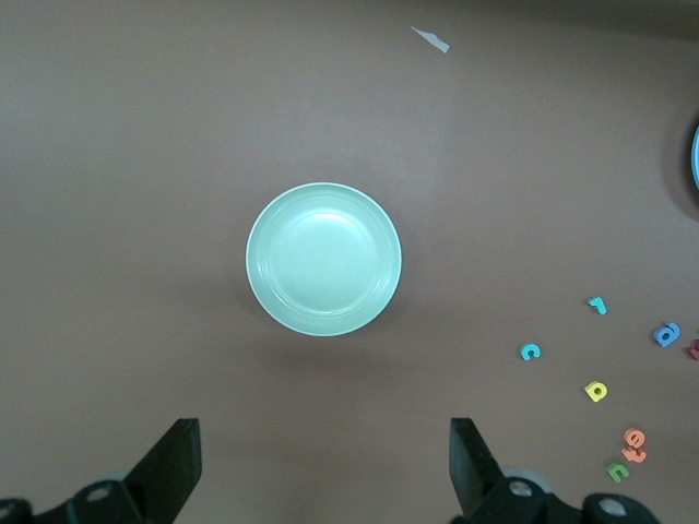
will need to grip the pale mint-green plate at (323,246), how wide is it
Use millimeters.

198

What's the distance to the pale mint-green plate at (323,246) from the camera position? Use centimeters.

55.7

